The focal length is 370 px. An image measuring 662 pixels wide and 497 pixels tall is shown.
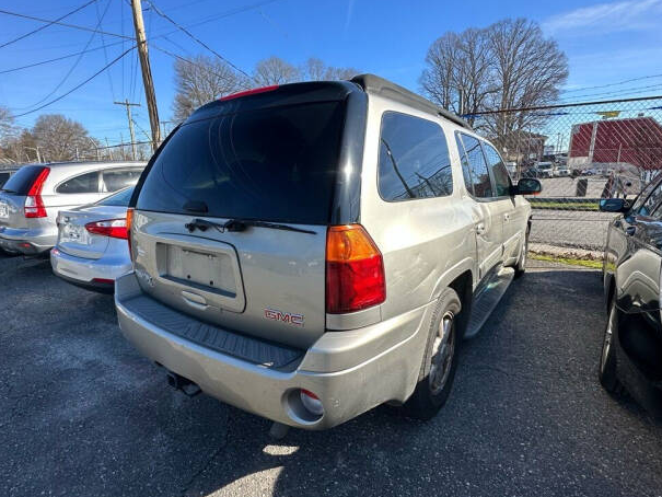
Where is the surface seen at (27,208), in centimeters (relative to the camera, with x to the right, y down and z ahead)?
(-417, -55, 497)

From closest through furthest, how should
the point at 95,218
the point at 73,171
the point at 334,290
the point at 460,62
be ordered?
the point at 334,290 < the point at 95,218 < the point at 73,171 < the point at 460,62

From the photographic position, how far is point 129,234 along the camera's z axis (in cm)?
240

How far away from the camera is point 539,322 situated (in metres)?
3.72

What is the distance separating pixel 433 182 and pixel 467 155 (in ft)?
2.82

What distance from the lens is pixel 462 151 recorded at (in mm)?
2816

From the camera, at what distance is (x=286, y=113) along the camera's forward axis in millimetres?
1843

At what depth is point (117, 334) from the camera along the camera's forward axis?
355 cm

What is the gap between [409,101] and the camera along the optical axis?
7.38 ft

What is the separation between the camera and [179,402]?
2.49 m

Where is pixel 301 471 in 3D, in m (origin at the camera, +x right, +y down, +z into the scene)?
(-0.16, 1.18, 1.93)

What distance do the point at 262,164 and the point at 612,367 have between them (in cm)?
257

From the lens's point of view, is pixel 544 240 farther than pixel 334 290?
Yes

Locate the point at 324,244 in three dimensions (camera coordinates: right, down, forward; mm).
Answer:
(-30, -15, 1506)

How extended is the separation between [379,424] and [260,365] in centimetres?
109

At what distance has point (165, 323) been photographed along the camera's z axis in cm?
198

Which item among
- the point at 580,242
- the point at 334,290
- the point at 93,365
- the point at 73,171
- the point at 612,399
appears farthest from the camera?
the point at 580,242

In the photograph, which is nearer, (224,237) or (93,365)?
(224,237)

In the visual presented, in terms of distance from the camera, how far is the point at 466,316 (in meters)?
2.71

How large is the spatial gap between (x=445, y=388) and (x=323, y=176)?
5.43 ft

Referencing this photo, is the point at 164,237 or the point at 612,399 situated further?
the point at 612,399

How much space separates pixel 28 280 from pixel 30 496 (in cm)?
472

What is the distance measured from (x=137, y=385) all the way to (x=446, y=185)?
8.68 feet
